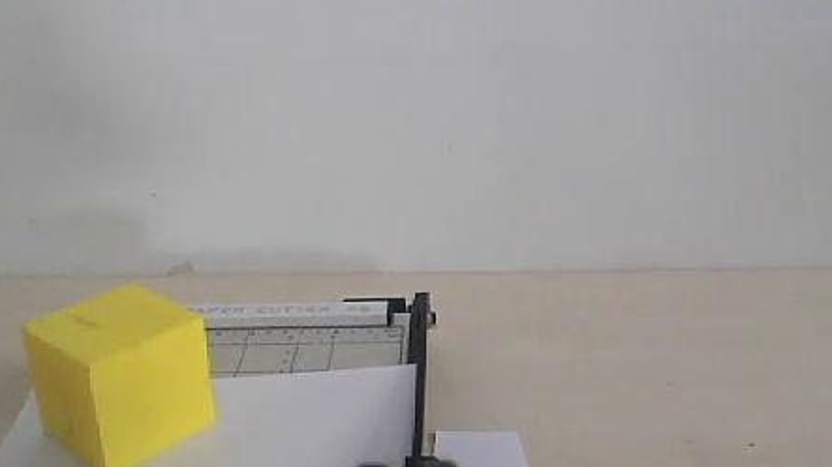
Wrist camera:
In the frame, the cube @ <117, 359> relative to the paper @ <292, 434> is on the left.
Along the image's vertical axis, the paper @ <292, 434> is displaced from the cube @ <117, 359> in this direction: down.
